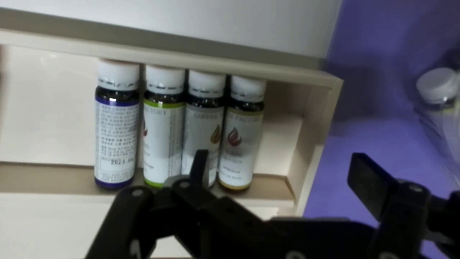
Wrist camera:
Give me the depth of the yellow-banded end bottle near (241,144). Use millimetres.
Somewhere near 174 millimeters.
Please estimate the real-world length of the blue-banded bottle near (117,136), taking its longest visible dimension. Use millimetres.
around 80 millimeters
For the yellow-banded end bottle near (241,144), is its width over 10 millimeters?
yep
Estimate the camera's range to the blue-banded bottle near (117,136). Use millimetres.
Around 156 millimeters.
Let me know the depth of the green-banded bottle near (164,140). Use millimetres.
Its depth is about 165 millimeters.
